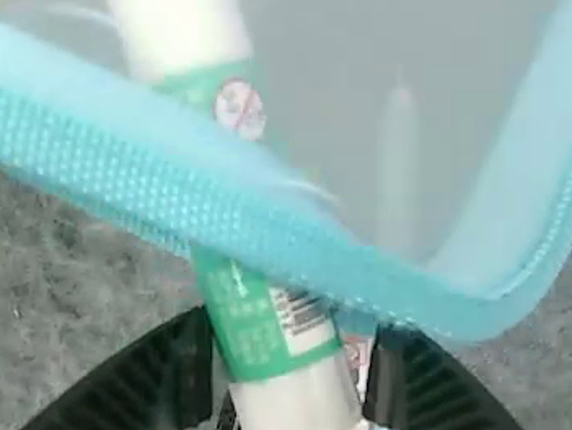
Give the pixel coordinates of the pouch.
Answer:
(434, 25)

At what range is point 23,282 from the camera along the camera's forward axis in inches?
8.61

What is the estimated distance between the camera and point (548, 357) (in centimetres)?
23.0

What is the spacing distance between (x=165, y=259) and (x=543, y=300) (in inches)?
4.51

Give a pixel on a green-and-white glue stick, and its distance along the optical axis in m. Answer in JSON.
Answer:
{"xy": [263, 316], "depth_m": 0.128}

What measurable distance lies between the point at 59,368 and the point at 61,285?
0.03 metres

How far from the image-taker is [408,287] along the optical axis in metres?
0.13

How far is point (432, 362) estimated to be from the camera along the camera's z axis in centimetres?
12.0

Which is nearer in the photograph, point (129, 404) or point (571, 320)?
point (129, 404)

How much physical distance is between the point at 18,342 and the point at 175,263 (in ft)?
0.18

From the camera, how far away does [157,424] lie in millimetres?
105

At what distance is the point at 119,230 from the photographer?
0.697 ft

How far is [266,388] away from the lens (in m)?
0.13

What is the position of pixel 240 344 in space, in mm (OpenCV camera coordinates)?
(-8, 23, 129)

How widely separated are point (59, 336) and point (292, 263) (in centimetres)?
12.3

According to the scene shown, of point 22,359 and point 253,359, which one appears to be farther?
point 22,359

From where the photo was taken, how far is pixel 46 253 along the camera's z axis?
21.5 centimetres

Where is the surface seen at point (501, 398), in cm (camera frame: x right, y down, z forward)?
(6.9, 5.9, 23.5)

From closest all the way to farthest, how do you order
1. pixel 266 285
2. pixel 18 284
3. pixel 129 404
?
pixel 129 404, pixel 266 285, pixel 18 284
